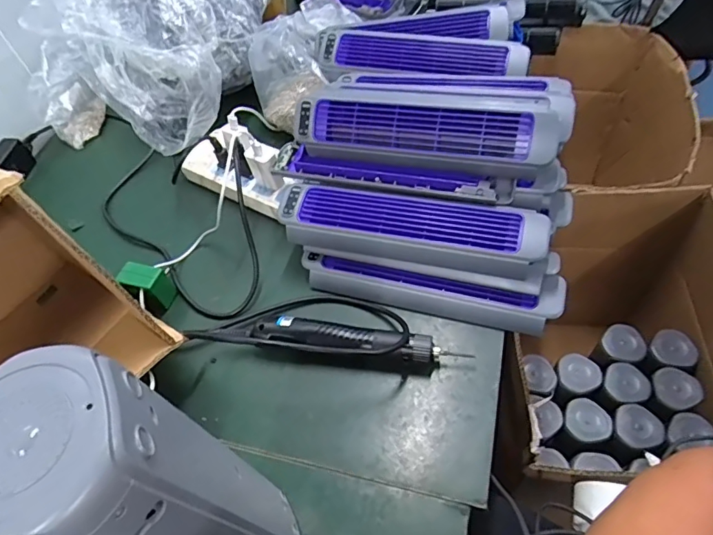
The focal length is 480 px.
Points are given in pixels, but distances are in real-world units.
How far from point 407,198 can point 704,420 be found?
2.276 feet

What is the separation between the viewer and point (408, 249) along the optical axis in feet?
1.758

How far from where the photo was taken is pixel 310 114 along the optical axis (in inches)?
22.99

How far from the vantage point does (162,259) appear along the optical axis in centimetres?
65.6

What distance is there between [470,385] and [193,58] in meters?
0.549

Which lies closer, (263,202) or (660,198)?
(263,202)

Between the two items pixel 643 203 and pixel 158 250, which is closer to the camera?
pixel 158 250

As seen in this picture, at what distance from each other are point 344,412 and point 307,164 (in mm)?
297

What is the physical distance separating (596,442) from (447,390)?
508mm

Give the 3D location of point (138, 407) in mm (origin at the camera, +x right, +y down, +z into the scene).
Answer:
(-100, 64, 221)

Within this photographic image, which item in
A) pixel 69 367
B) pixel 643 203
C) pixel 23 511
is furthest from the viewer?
pixel 643 203

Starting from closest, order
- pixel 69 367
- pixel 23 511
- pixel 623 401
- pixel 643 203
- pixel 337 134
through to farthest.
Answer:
1. pixel 23 511
2. pixel 69 367
3. pixel 337 134
4. pixel 623 401
5. pixel 643 203

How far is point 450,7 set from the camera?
2.671 ft

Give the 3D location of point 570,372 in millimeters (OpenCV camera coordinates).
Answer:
(403, 198, 911)

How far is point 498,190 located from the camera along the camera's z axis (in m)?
0.555

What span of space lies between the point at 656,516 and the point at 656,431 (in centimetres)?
67.5

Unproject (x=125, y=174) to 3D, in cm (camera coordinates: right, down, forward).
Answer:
(-37.3, -15.1, 78.0)

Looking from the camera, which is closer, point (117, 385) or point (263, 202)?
point (117, 385)

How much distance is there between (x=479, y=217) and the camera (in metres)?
0.523

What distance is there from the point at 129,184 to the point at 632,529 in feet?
2.478

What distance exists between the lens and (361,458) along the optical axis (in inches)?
18.62

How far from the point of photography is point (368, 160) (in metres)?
0.575

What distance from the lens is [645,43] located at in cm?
111.8
